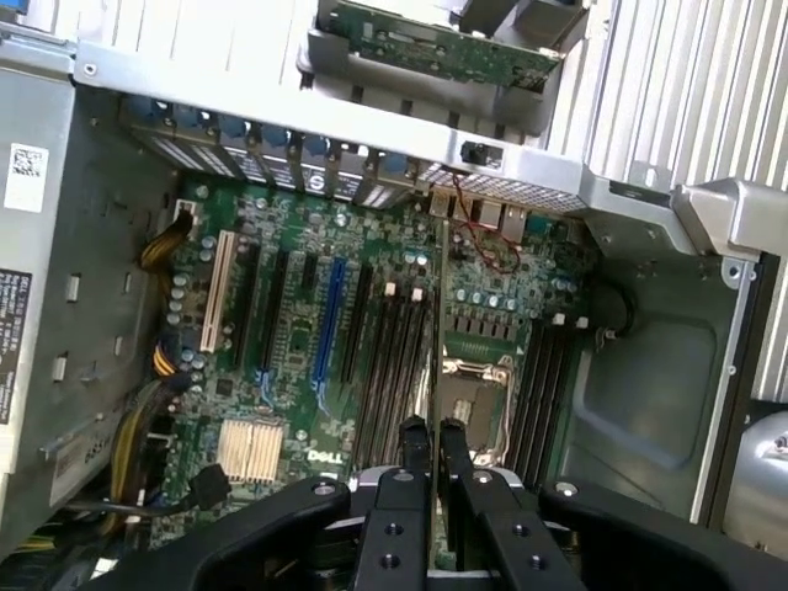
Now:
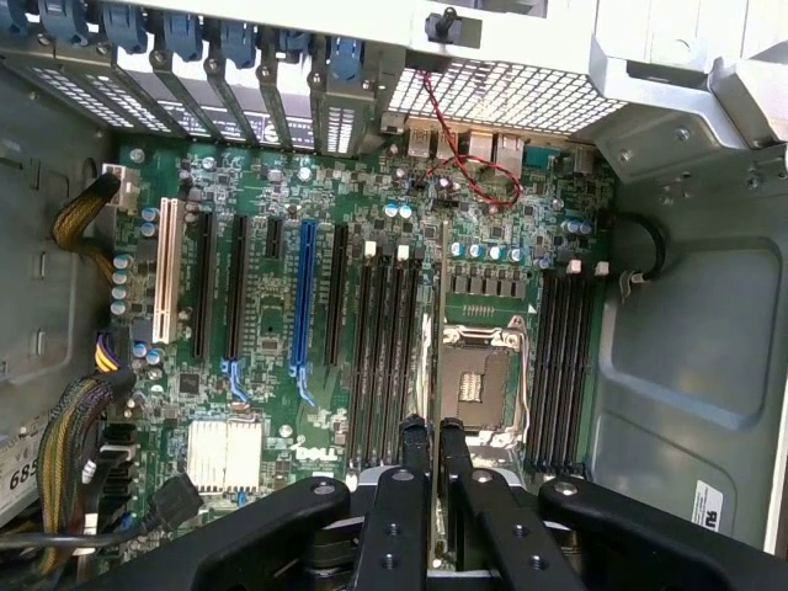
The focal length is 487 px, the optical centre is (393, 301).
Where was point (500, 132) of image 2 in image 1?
[507, 204]
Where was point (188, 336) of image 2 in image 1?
[228, 347]
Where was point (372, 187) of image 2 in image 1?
[395, 236]
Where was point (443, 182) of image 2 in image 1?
[456, 238]
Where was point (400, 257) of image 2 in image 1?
[414, 298]
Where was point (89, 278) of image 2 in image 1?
[153, 292]
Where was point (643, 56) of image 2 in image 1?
[622, 177]
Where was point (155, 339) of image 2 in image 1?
[202, 348]
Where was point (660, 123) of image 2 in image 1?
[634, 222]
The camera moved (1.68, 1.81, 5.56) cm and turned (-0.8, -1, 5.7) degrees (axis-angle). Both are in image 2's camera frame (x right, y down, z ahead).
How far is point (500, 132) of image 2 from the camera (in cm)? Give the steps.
Same point in image 1: (507, 204)
Lens distortion: small
With the camera's turn undone = (507, 204) rotated by (0.8, 1, -5.7) degrees = (506, 185)
Disparity in y = 185 - 132 = 53 px
Pixels from centre = 185 - 301 = -116 px
Depth = (focal length * move down - pixels from centre * move ahead) / disparity = (487 * 1.81 - (-116) * 5.56) / 53 = (881.47 - (-644.96)) / 53 = 1526.43 / 53 = 28.8 cm
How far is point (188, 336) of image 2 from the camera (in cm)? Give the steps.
Same point in image 1: (228, 347)
Lens distortion: small
With the camera's turn undone = (228, 347) rotated by (0.8, 1, -5.7) degrees = (243, 356)
Disparity in x = 243 - 188 = 55 px
Pixels from centre = 243 - 393 = -150 px
Depth = (focal length * move right - pixels from centre * move ahead) / disparity = (487 * 1.68 - (-150) * 5.56) / 55 = (818.16 - (-834)) / 55 = 1652.16 / 55 = 30.0 cm
